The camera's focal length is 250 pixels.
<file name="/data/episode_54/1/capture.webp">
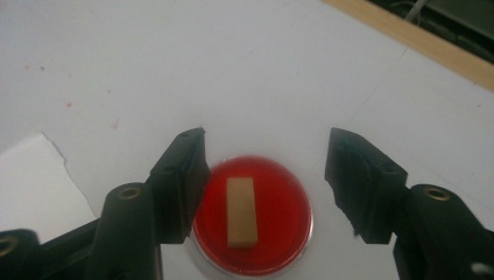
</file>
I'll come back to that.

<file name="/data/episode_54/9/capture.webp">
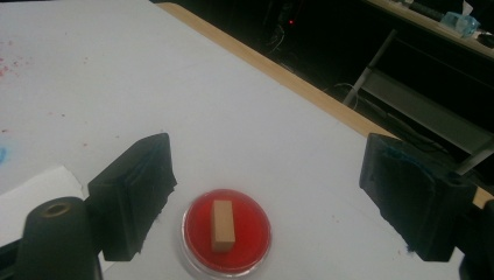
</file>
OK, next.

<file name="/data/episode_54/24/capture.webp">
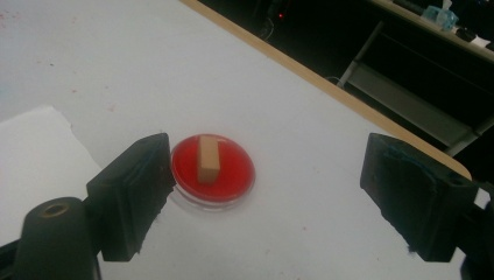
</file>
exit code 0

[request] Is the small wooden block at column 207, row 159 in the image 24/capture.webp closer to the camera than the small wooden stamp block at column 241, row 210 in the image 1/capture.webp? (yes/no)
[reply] no
